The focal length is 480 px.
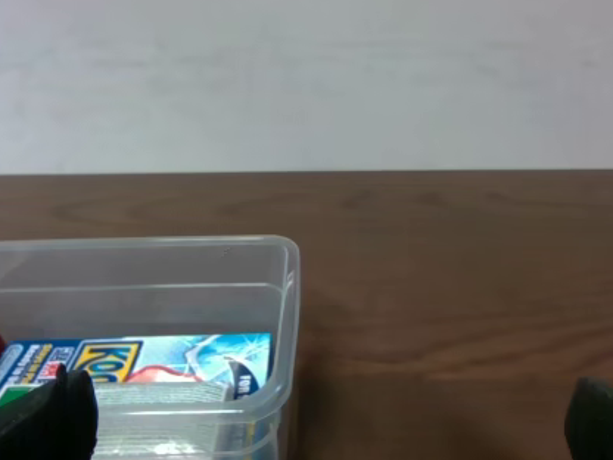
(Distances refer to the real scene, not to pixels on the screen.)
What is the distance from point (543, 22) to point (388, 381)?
1.385ft

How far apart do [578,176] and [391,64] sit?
0.268 metres

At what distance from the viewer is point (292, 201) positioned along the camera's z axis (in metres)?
0.549

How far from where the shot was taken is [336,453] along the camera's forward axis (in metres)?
0.272

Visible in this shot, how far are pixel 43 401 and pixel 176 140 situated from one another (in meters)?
0.557

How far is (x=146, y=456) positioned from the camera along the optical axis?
0.208 m

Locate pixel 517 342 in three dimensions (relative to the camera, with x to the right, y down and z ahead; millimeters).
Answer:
(153, 81, 335)

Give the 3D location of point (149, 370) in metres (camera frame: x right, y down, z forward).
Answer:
(-0.094, 0.085, 0.292)

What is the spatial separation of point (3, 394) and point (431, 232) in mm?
369

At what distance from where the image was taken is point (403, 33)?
0.519 m

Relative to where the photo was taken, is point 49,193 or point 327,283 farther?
point 49,193

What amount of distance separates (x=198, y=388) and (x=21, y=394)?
0.113 m

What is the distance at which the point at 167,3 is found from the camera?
0.529 meters

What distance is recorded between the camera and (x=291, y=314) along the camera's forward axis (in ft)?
0.782

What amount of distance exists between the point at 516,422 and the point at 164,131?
50.3 cm

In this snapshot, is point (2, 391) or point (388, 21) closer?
point (2, 391)

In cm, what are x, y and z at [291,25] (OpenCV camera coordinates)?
(-1.6, -22.3, 52.7)

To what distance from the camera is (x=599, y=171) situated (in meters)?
0.576

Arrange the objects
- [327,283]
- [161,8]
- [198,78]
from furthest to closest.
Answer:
[198,78], [161,8], [327,283]

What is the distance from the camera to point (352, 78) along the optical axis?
1.799ft

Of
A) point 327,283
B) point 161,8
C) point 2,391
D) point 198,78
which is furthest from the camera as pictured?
point 198,78

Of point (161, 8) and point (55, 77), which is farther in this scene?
point (55, 77)

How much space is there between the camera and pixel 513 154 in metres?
0.574
